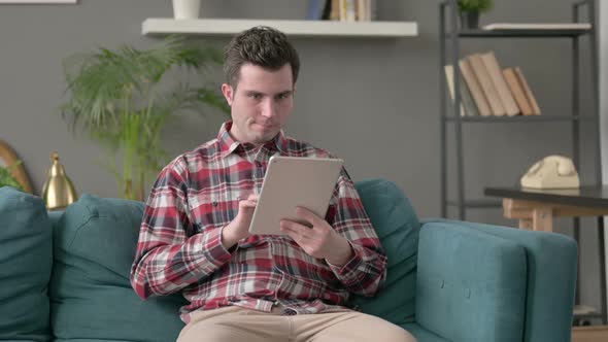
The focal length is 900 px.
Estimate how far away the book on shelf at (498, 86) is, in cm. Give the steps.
Endpoints: (485, 52), (515, 115)
Real span ~ 29.8 cm
Apparent span = sqrt((515 - 485)**2 + (115 - 52)**2) = 70 px
Distance = focal length * real span / apparent span = 900 * 29.8 / 70 = 383.1 cm
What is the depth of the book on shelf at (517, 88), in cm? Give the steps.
Endpoints: (505, 68), (529, 115)
Real span ~ 22.7 cm
Apparent span = sqrt((529 - 505)**2 + (115 - 68)**2) = 53 px
Distance = focal length * real span / apparent span = 900 * 22.7 / 53 = 385.5 cm
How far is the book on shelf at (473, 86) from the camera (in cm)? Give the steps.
Endpoints: (461, 59), (487, 115)
Real span ~ 26.7 cm
Apparent span = sqrt((487 - 461)**2 + (115 - 59)**2) = 62 px
Distance = focal length * real span / apparent span = 900 * 26.7 / 62 = 387.6 cm
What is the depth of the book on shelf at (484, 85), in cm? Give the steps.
Endpoints: (471, 54), (501, 115)
Real span ~ 29.3 cm
Apparent span = sqrt((501 - 471)**2 + (115 - 54)**2) = 68 px
Distance = focal length * real span / apparent span = 900 * 29.3 / 68 = 387.8 cm
